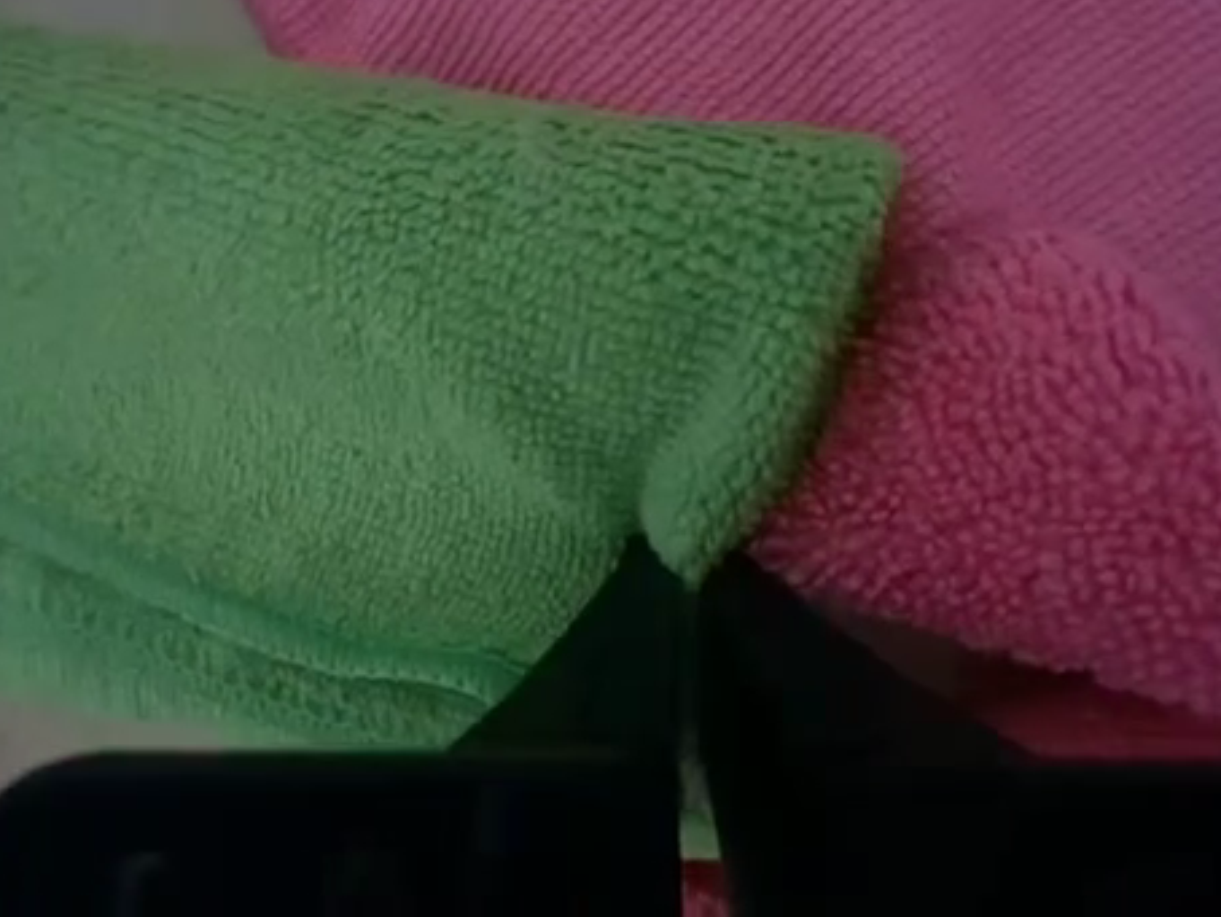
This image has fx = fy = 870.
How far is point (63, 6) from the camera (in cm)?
13.3
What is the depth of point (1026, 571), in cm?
9.4
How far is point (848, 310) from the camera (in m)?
0.10
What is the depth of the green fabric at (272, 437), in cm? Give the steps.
Actual size ≈ 8.9 cm
Opposite edges: (232, 727), (323, 77)
Size in pixels = √((323 - 232)² + (727 - 77)²) = 656 px
Depth = focal length × actual size / size in pixels = 870 × 8.9 / 656 = 11.8 cm
